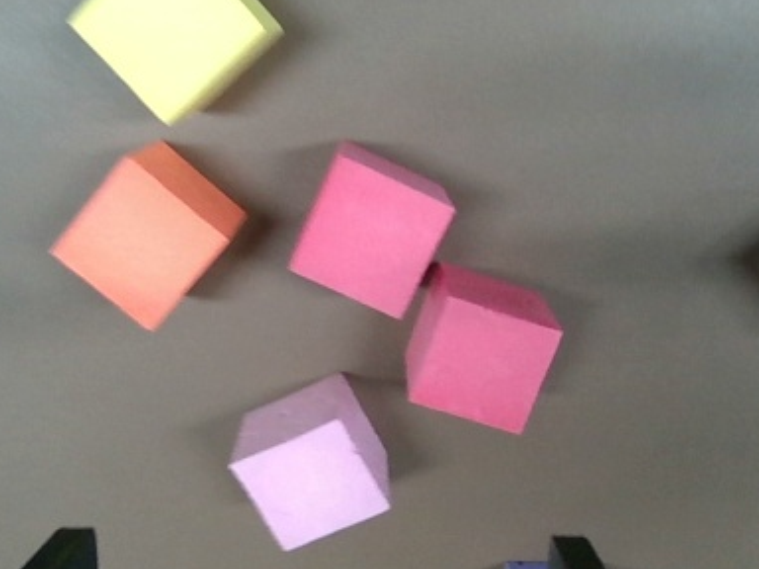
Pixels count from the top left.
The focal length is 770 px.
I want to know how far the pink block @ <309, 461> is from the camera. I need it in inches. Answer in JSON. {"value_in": 15.5}
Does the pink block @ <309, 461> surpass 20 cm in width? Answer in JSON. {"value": false}
